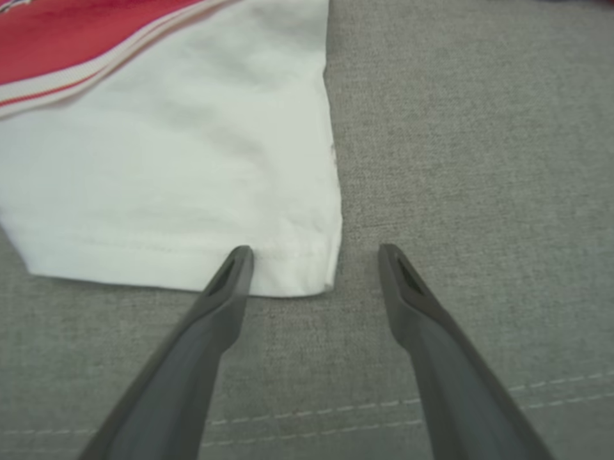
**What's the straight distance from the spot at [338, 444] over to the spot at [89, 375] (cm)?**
about 7.9 cm

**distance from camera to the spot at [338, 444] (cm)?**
about 9.0 cm

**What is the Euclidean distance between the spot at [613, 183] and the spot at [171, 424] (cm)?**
about 15.6 cm

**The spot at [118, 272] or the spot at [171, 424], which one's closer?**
the spot at [171, 424]

